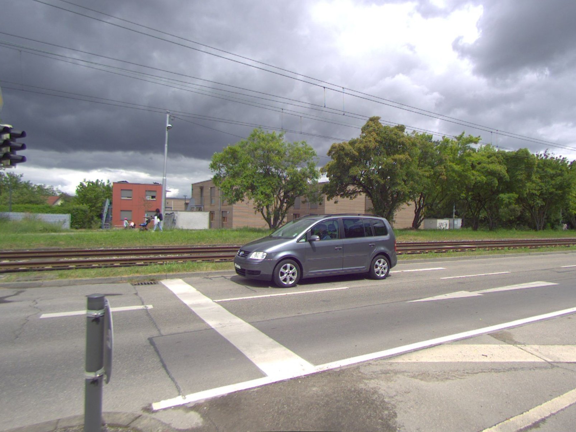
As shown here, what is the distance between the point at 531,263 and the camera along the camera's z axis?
38.1 feet

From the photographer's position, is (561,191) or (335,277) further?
(561,191)

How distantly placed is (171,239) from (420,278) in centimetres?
1270

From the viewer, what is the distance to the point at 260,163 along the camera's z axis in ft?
79.5

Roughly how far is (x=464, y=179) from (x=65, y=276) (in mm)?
30932

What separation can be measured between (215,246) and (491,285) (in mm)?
12289

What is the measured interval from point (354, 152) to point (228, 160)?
337 inches

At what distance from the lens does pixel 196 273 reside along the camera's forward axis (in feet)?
30.1

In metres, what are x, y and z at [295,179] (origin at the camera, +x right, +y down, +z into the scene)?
(0.52, -2.30, 23.10)

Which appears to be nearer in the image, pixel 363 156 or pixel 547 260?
pixel 547 260

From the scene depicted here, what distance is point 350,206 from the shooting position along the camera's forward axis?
46572 mm

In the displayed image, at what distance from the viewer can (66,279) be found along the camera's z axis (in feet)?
26.1

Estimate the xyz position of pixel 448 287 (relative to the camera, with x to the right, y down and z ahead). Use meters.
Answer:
(3.52, 1.50, 7.61)

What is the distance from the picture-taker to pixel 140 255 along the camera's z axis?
13621 mm

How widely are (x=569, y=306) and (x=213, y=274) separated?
300 inches

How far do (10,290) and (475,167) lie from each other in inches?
1262

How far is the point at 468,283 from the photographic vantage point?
26.4 feet

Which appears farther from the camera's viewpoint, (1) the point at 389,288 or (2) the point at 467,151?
(2) the point at 467,151

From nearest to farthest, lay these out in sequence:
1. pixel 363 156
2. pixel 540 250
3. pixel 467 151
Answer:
pixel 540 250, pixel 363 156, pixel 467 151

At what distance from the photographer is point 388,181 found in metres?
25.7

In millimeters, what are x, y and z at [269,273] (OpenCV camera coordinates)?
(-390, 1201, 7742)

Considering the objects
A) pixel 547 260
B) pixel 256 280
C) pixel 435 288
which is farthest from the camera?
pixel 547 260

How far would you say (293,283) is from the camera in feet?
26.5
